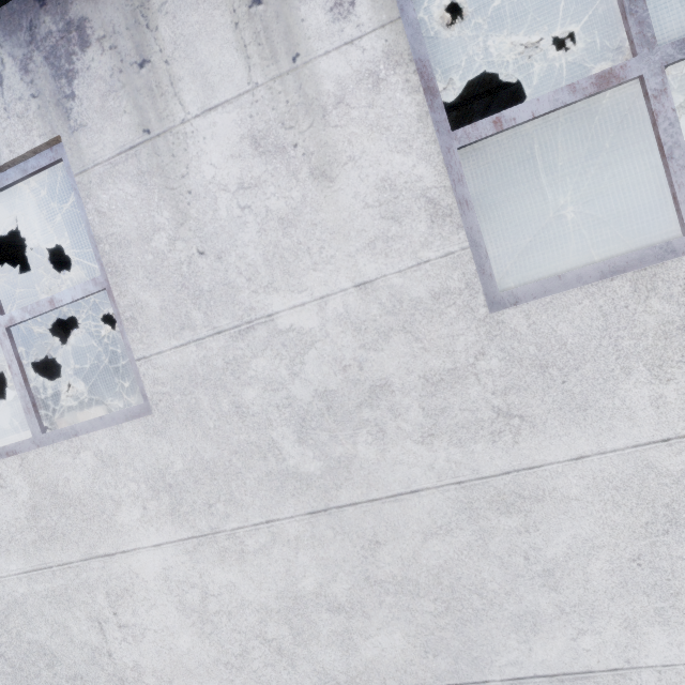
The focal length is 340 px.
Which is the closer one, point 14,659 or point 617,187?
point 14,659

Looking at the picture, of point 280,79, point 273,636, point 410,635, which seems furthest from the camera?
point 273,636

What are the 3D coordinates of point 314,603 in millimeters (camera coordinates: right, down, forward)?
(-199, 1827, 2400)

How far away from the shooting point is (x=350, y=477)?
227 centimetres

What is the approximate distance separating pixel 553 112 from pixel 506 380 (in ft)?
5.15

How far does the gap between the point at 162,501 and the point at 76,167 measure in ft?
8.17

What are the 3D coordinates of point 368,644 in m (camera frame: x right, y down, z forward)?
(0.18, 2.08, 2.35)

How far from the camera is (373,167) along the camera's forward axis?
2.07m

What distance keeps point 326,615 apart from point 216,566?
34.1 inches

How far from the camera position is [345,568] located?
7.66 feet

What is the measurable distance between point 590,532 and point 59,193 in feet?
22.9

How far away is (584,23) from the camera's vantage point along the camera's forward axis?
16.9ft

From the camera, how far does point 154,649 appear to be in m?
2.68

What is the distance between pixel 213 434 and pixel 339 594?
4.63 ft

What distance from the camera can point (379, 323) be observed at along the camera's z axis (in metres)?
2.15

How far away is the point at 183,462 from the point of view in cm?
249

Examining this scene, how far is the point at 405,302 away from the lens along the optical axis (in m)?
2.11

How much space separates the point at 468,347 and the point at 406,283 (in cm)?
54

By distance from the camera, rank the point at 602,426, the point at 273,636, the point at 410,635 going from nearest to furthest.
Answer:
the point at 602,426 → the point at 410,635 → the point at 273,636

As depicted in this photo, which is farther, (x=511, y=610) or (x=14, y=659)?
(x=14, y=659)

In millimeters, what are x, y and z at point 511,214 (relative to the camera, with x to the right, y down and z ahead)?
(8160, -6191, 16578)

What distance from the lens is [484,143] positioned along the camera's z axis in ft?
30.6

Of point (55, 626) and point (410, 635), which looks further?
point (55, 626)
